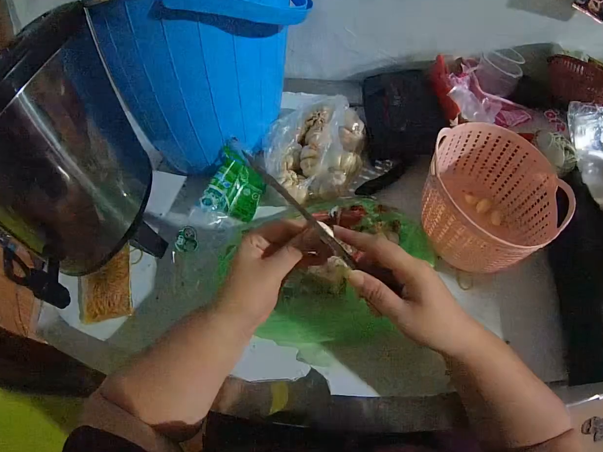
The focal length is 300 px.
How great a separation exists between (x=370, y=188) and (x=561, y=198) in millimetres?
269

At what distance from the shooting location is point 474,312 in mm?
338

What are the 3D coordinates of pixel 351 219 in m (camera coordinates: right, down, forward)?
(0.064, -0.008, 0.384)

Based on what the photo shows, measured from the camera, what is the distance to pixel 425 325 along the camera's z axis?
0.733ft

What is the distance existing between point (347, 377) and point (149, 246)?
321 millimetres

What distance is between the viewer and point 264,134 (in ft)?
1.385

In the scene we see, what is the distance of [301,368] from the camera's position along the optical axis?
31.9cm

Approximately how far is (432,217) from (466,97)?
212mm

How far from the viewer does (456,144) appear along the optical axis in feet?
1.155

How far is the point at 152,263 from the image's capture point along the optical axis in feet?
1.295

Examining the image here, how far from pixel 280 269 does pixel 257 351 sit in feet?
0.420

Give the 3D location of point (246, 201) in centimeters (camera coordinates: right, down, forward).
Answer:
(-7.6, -3.3, 40.7)

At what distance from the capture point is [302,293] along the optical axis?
1.160 ft

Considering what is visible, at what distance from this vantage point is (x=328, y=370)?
0.317 m

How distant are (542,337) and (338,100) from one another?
1.518 ft

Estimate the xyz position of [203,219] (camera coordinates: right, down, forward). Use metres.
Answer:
(-0.138, -0.010, 0.407)

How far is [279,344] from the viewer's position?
1.099 feet
